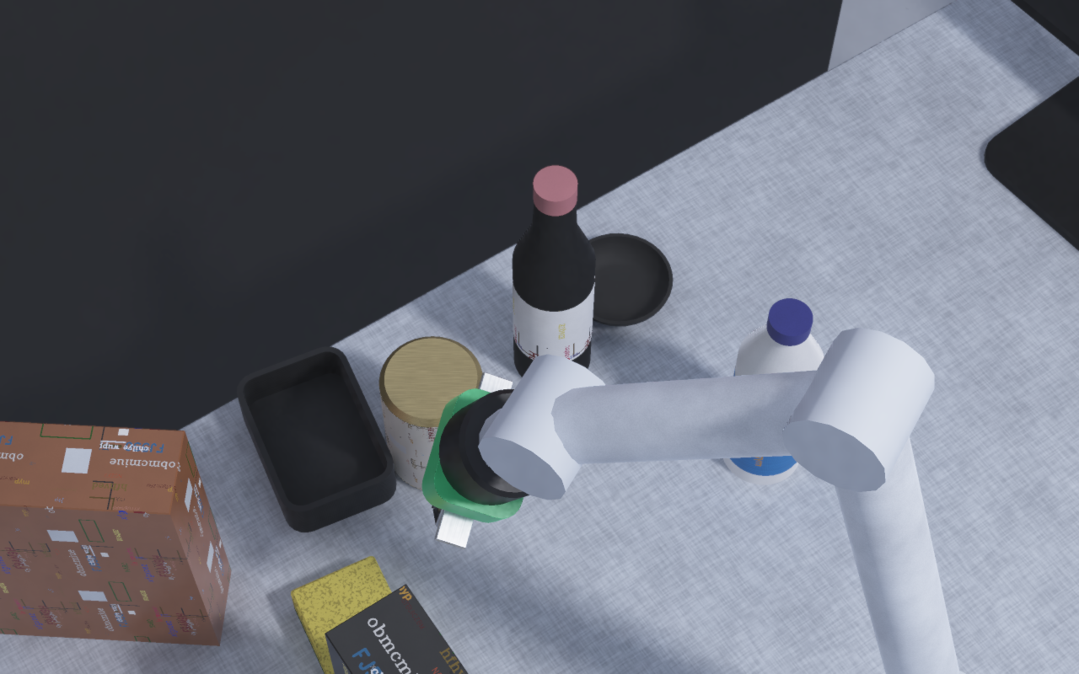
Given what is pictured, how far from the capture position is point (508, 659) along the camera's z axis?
1.337 meters

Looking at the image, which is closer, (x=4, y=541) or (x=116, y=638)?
(x=4, y=541)

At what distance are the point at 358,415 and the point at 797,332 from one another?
0.364 metres

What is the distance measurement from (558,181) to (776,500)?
31.1cm

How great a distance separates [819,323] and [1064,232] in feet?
0.719

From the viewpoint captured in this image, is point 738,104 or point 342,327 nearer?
point 342,327

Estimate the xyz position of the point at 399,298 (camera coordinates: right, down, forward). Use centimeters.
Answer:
(-16.4, -4.5, 219.6)

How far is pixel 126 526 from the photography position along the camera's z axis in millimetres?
1174

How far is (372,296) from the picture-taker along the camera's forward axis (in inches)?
84.89

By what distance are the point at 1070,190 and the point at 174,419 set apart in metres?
1.038

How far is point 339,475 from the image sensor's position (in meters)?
1.409

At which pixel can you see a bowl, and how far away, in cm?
(629,280), 149.8 cm

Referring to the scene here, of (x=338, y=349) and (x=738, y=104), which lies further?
(x=738, y=104)

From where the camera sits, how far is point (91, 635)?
133.7 cm

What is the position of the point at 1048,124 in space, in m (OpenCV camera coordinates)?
(0.426, -0.178, 1.573)

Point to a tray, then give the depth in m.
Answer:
(317,439), 1.424 m

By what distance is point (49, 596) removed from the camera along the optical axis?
4.195 feet

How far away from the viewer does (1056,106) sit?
1.582m

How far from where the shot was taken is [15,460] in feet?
3.851
